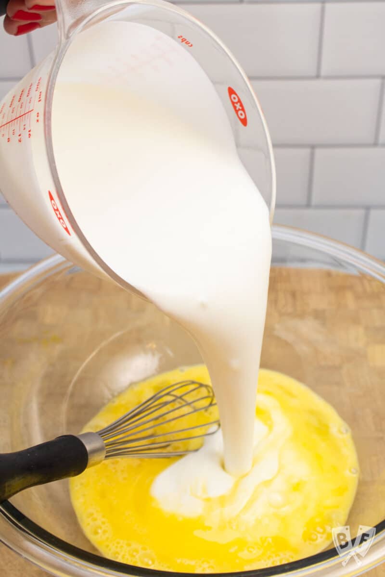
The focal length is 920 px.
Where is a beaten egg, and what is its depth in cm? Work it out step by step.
Pixel: (216, 499)
Edges: (77, 517), (356, 459)
Span in the image = √((356 - 77)² + (517 - 459)²) = 285 px
Real span ≈ 19.1 cm
Depth = focal length · real span / span in the image = 920 · 19.1 / 285 = 61.7 cm
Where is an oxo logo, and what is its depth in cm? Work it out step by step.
Pixel: (58, 213)
Edges: (48, 191), (70, 236)
Span in the image = √((70 - 48)² + (236 - 191)²) = 50 px
Real span ≈ 2.6 cm
Depth = focal length · real span / span in the image = 920 · 2.6 / 50 = 47.8 cm
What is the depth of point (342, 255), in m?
0.684
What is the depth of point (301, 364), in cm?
71.2
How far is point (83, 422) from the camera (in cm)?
68.3
